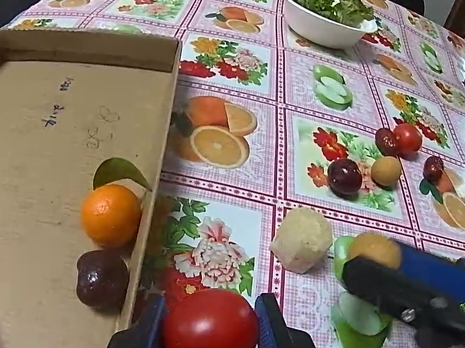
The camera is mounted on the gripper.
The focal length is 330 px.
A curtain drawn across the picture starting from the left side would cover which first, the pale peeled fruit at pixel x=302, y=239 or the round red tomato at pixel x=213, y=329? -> the round red tomato
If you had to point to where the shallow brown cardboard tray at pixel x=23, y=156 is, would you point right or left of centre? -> left
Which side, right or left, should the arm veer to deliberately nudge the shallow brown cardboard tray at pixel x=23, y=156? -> left
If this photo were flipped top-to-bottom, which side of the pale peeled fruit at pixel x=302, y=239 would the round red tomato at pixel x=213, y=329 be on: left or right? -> left
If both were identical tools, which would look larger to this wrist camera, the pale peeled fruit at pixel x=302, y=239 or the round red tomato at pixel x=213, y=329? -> the round red tomato
